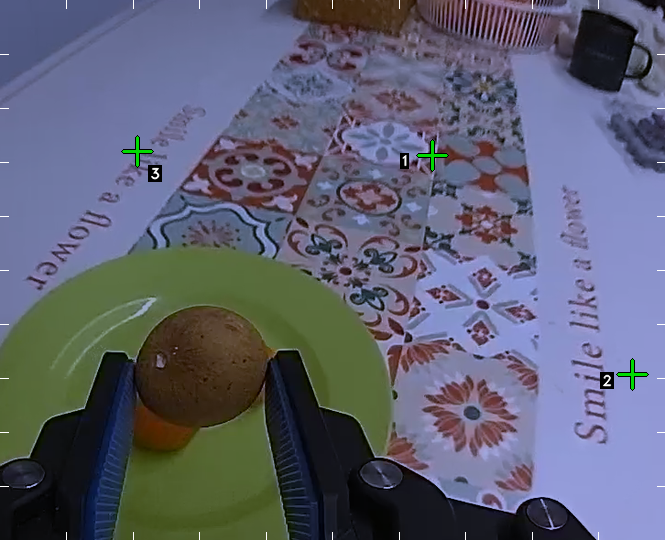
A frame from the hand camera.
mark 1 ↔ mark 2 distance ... 10.7 in
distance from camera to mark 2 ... 13.8 in
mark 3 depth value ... 18.8 in
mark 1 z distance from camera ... 20.4 in
